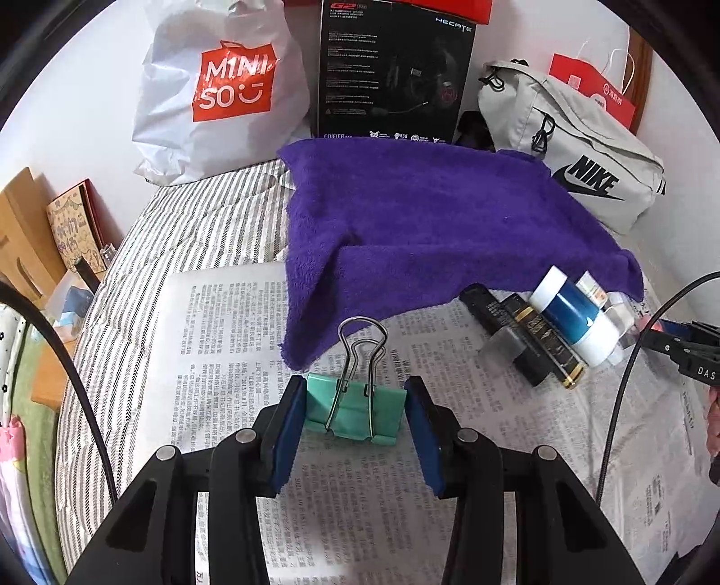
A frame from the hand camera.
Question: From the camera's point of view, which is nearer: the spot at pixel 380,529 or the spot at pixel 541,272?
Answer: spot at pixel 380,529

Question: Identify the one closer to the camera: the spot at pixel 373,437 or the spot at pixel 438,385.
Answer: spot at pixel 373,437

Question: Need depth of the spot at pixel 540,376 from the camera. [cm] A rough figure will do. Leave out the unit.
Answer: 14

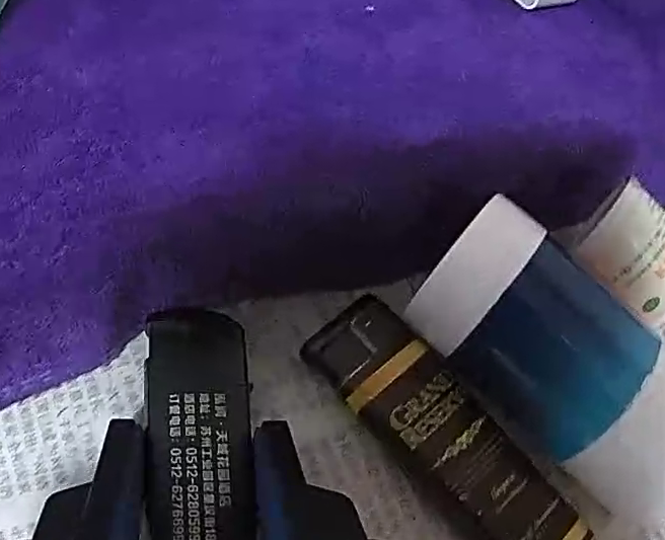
Question: From the camera's point of view, which is nearer: the spot at pixel 234,407 or the spot at pixel 471,17?
Answer: spot at pixel 234,407

Question: Identify the one closer to the camera: the spot at pixel 41,387 or the spot at pixel 323,301.
Answer: spot at pixel 41,387

Question: Need depth of the spot at pixel 90,450 from the camera. [cm] A rough figure will do. Leave out the unit.
Answer: 12

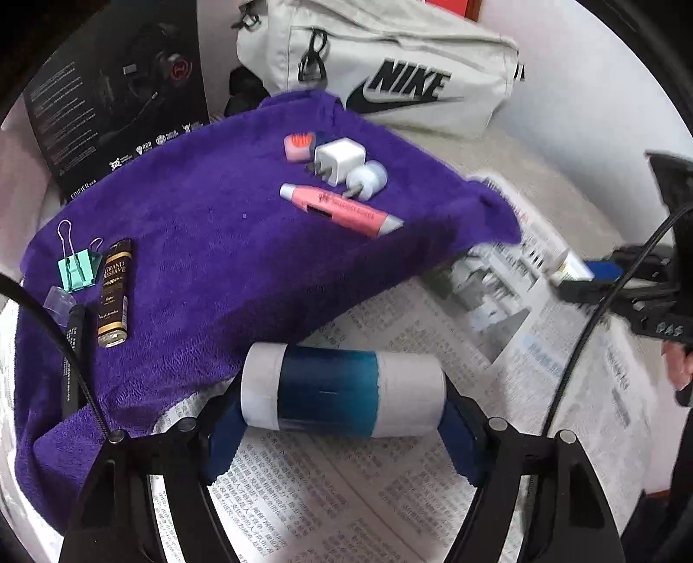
Question: From the camera's point of view, which is nearer: the spot at pixel 552,212 or the spot at pixel 416,210?
Answer: spot at pixel 416,210

Question: Identify the one closer to the camera: the spot at pixel 379,168 or the spot at pixel 469,101.
Answer: spot at pixel 379,168

Question: Need depth of the spot at pixel 498,402 from the camera. [cm] A rough figure will do. Leave out the unit.
Answer: 12

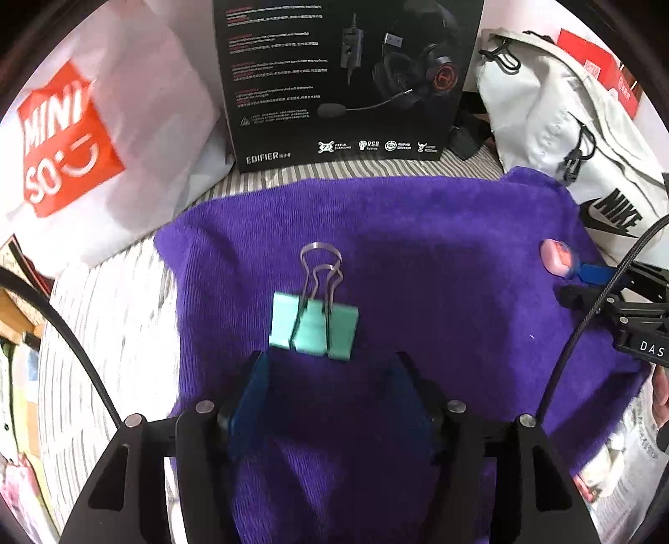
Question: Need depth of the spot at pixel 198,268 from the camera. [cm] A rough figure will do. Leave out the unit.
Answer: 12

